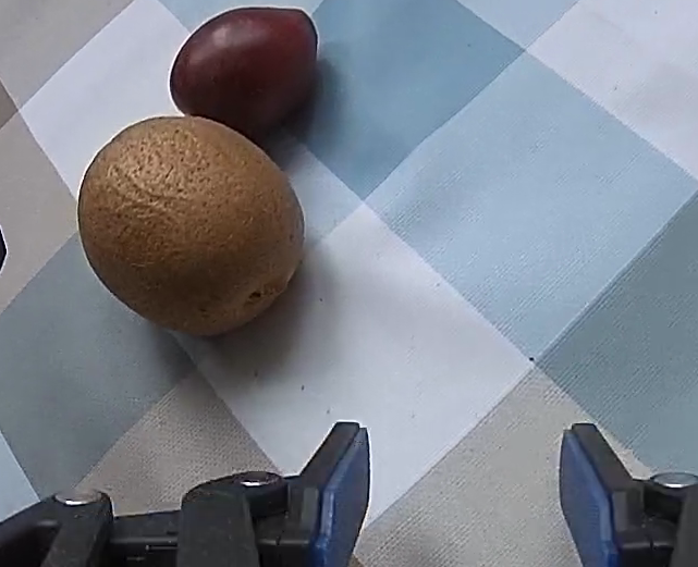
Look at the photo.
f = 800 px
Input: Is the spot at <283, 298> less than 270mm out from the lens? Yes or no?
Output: Yes
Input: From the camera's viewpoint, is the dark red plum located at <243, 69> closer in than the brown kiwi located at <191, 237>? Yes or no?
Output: No
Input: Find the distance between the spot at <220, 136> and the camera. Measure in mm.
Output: About 186mm
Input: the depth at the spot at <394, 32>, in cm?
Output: About 21.9cm
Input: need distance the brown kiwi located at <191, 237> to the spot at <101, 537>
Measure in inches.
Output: About 3.7in
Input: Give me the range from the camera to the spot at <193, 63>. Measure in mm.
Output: About 205mm
